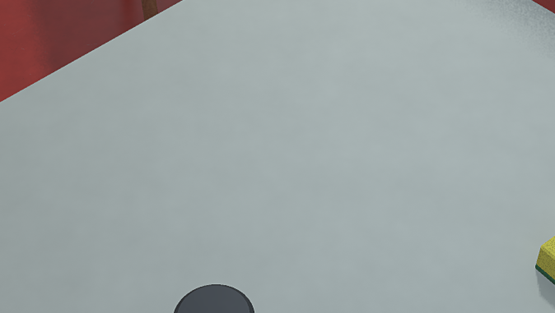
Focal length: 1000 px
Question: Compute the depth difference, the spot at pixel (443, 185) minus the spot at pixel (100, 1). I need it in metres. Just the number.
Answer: -1.209

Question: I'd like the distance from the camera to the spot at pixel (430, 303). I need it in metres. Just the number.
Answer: 0.944

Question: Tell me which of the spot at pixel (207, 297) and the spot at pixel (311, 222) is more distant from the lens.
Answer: spot at pixel (311, 222)

